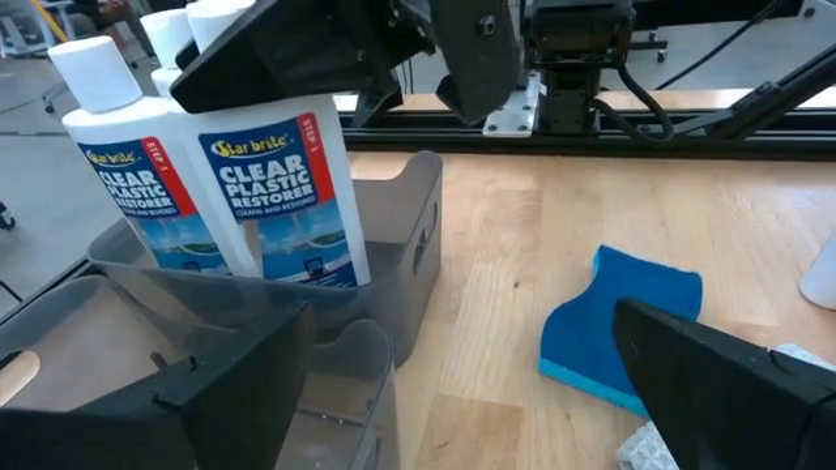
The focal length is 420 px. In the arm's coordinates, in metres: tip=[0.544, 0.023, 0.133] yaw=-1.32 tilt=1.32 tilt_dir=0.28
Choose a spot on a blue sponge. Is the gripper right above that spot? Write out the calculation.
Blue sponge: pixel (579, 354)
Going straight down, the gripper lands: below the image
Error right in the image: about 0.065 m
Error up in the image: about 0.075 m
Image right, in the arm's axes = (cos(yaw), sin(yaw)) = (cos(-1.32), sin(-1.32)) = (0.248, -0.969)
Image up, in the arm's axes = (-sin(yaw), cos(yaw)) = (0.969, 0.248)
Move = error right * image right + error up * image up = 0.065 * (0.248, -0.969) + 0.075 * (0.969, 0.248) = (0.089, -0.044) m
New position = tip + move = (0.544, 0.023) + (0.089, -0.044) = (0.633, -0.021) m
Length of the move = sqrt(0.089^2 + (-0.044)^2) = 0.099 m
Lined up (within 0.02 m)? 0.099 >= 0.02, so no
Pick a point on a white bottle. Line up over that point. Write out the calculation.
White bottle: pixel (265, 148)
Going straight down, the gripper lands: below the image
Error right in the image: about -0.078 m
Error up in the image: about 0.094 m
Image right, in the arm's axes = (cos(yaw), sin(yaw)) = (cos(-1.32), sin(-1.32)) = (0.248, -0.969)
Image up, in the arm's axes = (-sin(yaw), cos(yaw)) = (0.969, 0.248)
Move = error right * image right + error up * image up = -0.078 * (0.248, -0.969) + 0.094 * (0.969, 0.248) = (0.072, 0.099) m
New position = tip + move = (0.544, 0.023) + (0.072, 0.099) = (0.616, 0.122) m
Length of the move = sqrt(0.072^2 + 0.099^2) = 0.122 m
Lined up before the move (within 0.02 m)? 0.122 >= 0.02, so no
